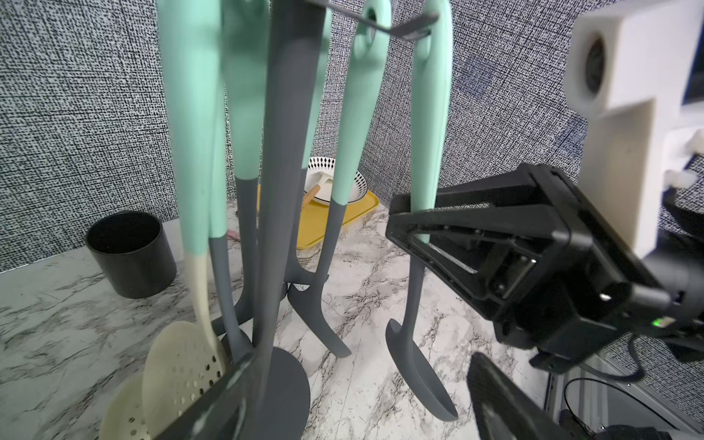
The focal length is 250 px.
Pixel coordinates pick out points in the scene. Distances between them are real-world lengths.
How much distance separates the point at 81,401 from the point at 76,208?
0.893ft

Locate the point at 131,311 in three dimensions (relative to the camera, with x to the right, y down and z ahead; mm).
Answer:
(-327, 117, 350)

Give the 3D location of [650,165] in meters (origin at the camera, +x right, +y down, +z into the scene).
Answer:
(0.099, -0.019, 0.083)

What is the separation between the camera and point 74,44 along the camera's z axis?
1.004ft

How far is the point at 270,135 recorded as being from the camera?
0.104 meters

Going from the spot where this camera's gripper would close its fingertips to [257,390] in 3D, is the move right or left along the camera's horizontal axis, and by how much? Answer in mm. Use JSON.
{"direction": "left", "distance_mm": 40}

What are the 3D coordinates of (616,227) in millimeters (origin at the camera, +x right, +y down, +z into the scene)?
(106, 1, 102)

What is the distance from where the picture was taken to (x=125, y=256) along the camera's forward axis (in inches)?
12.24

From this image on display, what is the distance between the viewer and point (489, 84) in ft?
1.668

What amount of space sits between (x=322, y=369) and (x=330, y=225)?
27.7 cm

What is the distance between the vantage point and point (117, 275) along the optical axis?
32.8cm

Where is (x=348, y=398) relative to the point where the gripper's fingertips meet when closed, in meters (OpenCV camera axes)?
(-0.017, 0.182, 0.256)

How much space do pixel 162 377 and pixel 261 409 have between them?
14.6 centimetres

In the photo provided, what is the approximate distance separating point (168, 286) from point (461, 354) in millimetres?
507

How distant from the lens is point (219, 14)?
6.9 centimetres

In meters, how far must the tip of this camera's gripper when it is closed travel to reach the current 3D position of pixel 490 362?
0.046

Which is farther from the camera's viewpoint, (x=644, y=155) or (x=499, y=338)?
(x=499, y=338)

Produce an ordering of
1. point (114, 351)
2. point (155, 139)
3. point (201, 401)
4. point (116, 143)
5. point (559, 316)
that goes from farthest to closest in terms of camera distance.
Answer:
point (155, 139), point (116, 143), point (114, 351), point (559, 316), point (201, 401)

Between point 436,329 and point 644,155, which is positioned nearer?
point 644,155

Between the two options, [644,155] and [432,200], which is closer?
[644,155]

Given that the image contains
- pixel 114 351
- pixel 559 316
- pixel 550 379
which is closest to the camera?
pixel 559 316

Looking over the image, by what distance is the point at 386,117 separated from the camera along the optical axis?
0.684 meters

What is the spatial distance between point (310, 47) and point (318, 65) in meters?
0.010

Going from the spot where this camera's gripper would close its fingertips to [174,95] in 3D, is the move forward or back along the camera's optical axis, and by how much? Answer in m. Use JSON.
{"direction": "back", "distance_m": 0.021}

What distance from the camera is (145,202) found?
45.2 cm

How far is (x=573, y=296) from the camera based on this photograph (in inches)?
4.06

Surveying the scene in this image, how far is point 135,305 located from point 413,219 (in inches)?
17.22
